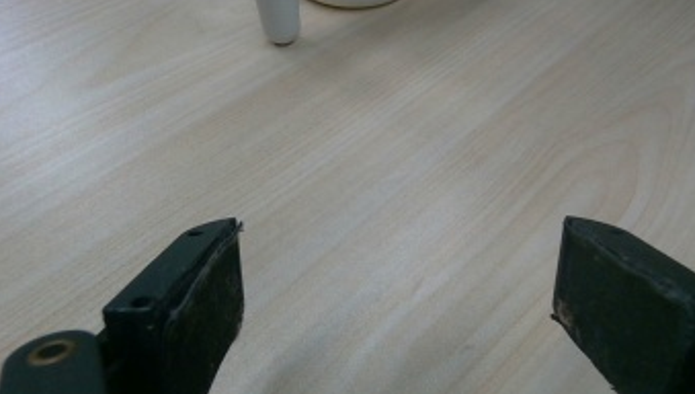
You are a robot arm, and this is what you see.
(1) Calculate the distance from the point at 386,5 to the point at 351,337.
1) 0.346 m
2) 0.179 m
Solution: 2
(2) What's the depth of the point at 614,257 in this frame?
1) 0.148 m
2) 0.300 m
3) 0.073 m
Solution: 3
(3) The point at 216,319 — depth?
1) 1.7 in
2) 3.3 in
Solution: 2
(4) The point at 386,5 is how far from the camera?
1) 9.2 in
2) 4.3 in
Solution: 1
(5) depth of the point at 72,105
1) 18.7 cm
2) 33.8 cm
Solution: 1
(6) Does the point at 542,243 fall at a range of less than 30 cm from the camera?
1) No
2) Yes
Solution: 2
